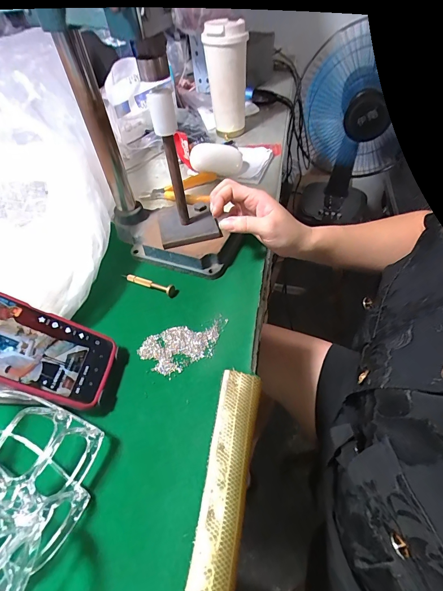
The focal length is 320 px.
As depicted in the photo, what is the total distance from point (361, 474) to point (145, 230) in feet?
1.30

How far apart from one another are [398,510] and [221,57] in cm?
75.5

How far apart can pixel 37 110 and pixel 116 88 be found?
0.30 m

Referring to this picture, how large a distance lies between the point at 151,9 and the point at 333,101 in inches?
26.62

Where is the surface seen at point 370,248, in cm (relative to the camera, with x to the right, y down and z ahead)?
(19.9, -6.2, 42.6)

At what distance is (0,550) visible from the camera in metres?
0.24

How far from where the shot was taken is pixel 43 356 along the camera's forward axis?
31.0cm

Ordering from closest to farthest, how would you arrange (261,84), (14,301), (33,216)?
(14,301)
(33,216)
(261,84)

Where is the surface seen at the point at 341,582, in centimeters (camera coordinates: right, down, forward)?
(13.6, 32.6, 36.5)

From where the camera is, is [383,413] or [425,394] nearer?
[425,394]

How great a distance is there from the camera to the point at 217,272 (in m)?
0.44

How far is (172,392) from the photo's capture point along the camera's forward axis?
0.34m

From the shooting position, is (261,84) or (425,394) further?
(261,84)

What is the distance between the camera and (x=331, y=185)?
103.6 centimetres

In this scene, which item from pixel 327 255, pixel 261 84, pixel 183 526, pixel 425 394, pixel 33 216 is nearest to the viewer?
pixel 425 394

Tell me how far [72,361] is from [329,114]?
85.7 cm

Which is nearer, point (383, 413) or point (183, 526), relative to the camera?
point (383, 413)

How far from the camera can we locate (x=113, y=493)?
0.928ft

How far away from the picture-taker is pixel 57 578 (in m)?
0.25

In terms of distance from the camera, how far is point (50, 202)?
49.2cm

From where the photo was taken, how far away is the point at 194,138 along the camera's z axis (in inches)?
26.85

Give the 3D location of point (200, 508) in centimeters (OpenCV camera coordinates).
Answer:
(-1.8, 17.8, 26.8)

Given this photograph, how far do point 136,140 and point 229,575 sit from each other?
0.76 metres
